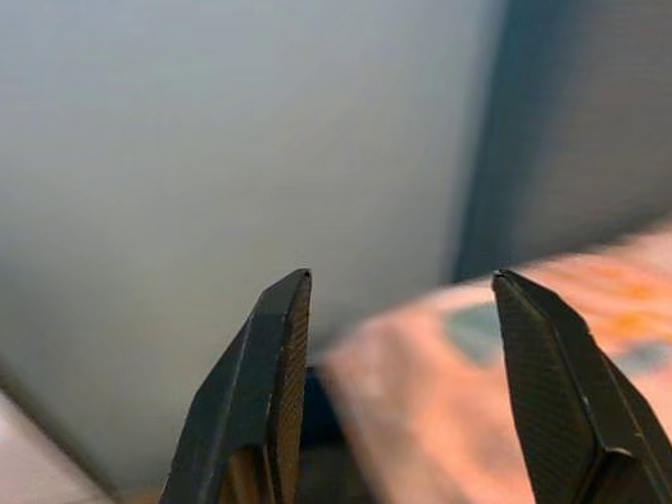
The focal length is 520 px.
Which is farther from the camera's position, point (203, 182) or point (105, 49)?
point (203, 182)

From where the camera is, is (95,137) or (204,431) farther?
(95,137)

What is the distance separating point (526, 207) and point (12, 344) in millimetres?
448

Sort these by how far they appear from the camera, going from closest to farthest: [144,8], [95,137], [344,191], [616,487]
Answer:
[616,487] → [144,8] → [95,137] → [344,191]

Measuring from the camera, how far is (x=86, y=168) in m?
0.363

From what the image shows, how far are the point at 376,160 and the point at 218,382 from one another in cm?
34.9

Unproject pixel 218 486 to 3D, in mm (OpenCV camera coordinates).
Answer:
(-14, 28, 65)

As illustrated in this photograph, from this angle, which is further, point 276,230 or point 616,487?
point 276,230

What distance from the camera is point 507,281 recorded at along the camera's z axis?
0.106m

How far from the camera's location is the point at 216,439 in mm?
70

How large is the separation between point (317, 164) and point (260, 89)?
0.259ft

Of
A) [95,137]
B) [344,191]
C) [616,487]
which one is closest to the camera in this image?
[616,487]

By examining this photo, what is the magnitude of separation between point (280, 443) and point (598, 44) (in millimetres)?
272

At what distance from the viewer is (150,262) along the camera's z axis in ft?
1.446

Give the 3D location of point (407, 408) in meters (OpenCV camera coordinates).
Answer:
(0.039, 0.086, 0.292)

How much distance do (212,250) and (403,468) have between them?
232 millimetres

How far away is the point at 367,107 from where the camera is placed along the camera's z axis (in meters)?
0.374

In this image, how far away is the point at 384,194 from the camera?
44.1 cm

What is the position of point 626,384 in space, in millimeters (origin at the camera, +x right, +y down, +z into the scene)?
(43, 20, 77)

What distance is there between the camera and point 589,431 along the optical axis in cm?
7.0

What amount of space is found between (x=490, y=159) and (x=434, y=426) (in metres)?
0.203

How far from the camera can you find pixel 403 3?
0.321 meters

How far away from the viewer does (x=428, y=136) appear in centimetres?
40.6
